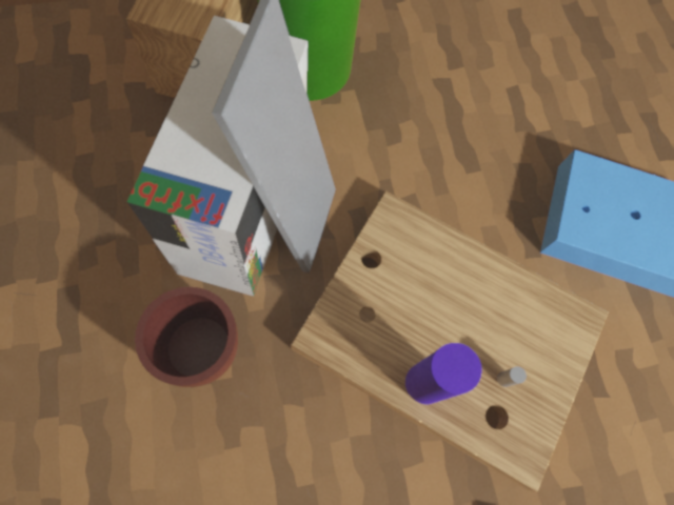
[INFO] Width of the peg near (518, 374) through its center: 8 millimetres
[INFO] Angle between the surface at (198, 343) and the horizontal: 0 deg
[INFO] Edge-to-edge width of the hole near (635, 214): 6 millimetres
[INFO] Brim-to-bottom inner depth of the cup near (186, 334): 34 millimetres
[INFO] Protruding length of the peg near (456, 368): 56 millimetres
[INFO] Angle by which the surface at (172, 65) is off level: 90 deg
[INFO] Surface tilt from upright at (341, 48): 0 deg
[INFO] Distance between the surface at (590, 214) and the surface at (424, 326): 115 millimetres
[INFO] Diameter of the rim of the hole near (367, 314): 9 millimetres
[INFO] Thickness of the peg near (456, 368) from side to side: 20 millimetres
